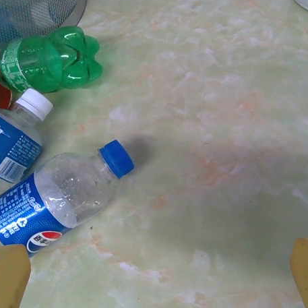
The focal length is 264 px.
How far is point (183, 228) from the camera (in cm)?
20.8
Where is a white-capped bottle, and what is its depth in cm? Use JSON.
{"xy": [1, 148], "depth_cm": 23.1}
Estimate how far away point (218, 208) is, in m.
0.21
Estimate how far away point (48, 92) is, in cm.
30.8
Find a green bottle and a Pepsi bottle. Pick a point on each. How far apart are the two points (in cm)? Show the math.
Green bottle: at (51, 60), depth ≈ 26.4 cm
Pepsi bottle: at (51, 205), depth ≈ 19.1 cm
Difference across the image ≈ 13.5 cm
Depth difference = 26.4 - 19.1 = 7.3 cm
Total distance = √(difference across the image² + depth difference²) = √(13.5² + 7.3²) = 15.3 cm
